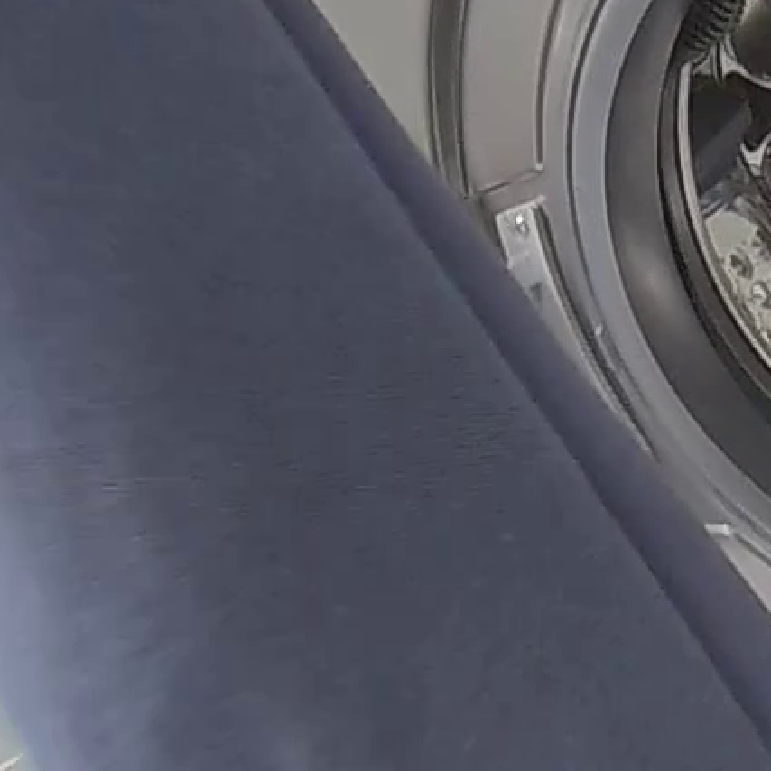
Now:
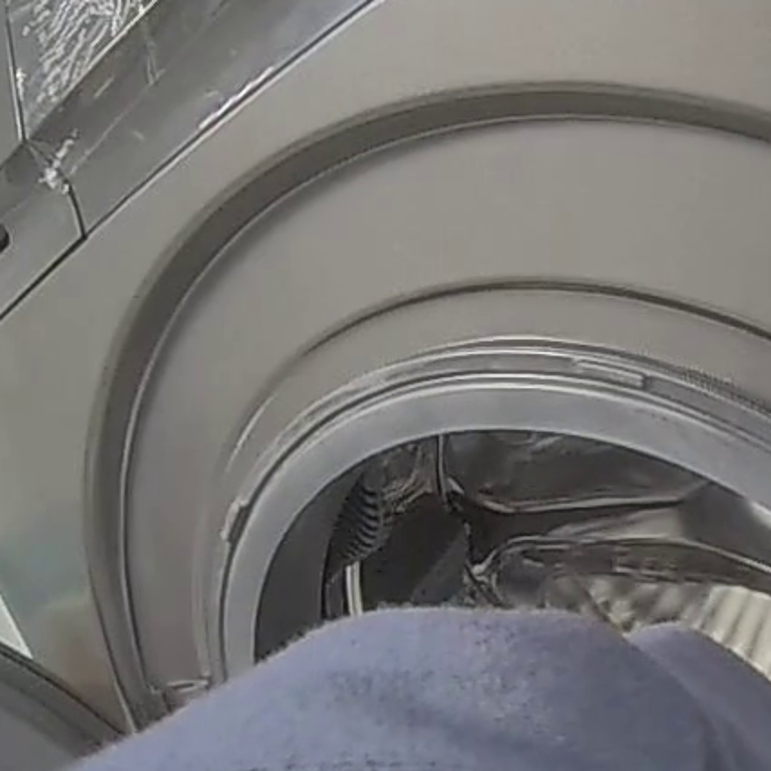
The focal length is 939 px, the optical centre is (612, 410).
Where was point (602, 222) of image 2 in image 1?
out of view
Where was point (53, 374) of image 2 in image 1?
out of view
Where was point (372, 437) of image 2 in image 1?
out of view
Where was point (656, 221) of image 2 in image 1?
out of view
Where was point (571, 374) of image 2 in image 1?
out of view
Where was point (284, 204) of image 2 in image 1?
out of view
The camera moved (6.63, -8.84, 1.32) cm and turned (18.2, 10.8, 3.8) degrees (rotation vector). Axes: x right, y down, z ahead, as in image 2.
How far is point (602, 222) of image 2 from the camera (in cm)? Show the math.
In image 1: out of view, so can't triangulate
Estimated depth ≈ 23.2 cm
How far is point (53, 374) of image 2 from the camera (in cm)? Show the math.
In image 1: out of view, so can't triangulate
Estimated depth ≈ 33.6 cm
